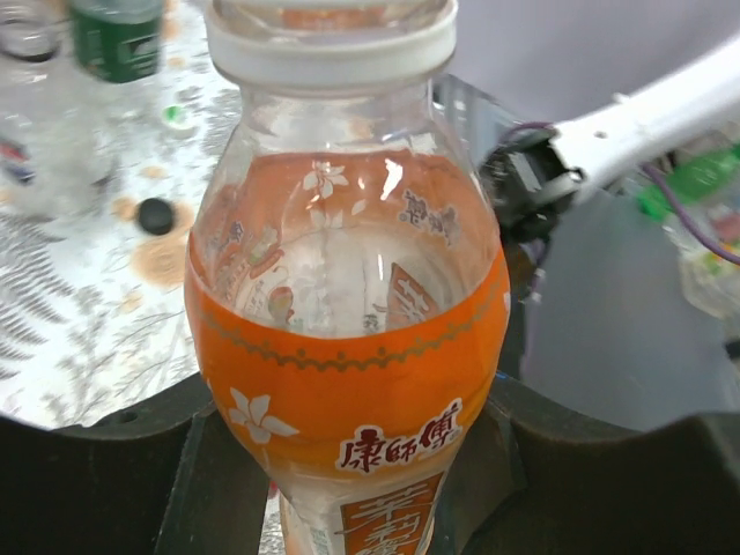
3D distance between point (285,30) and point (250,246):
3 cm
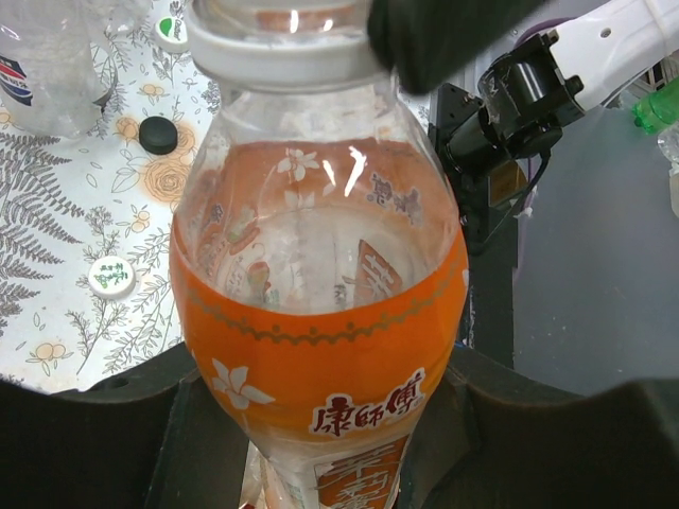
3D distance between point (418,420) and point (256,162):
6 cm
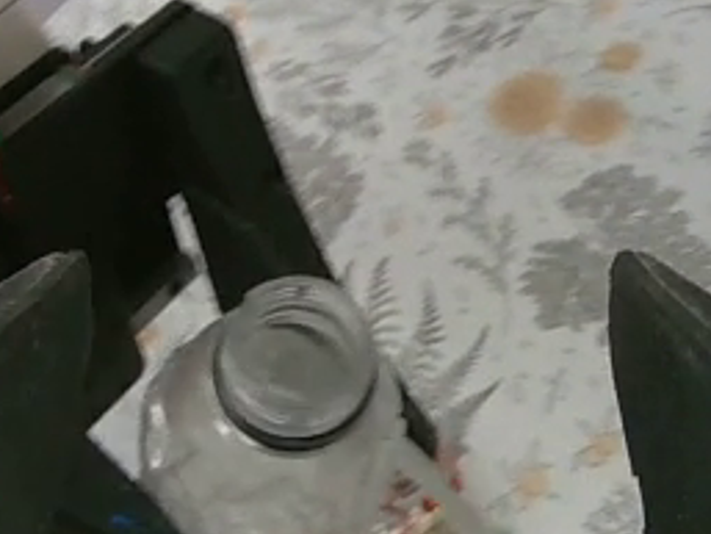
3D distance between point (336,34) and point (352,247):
15 cm
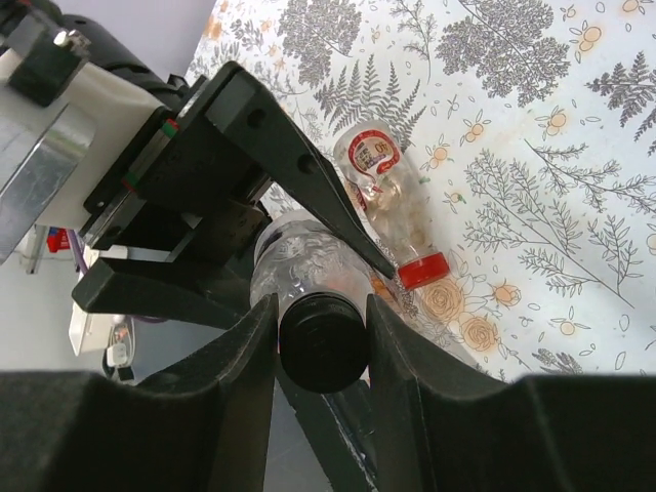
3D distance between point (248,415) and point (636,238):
28 cm
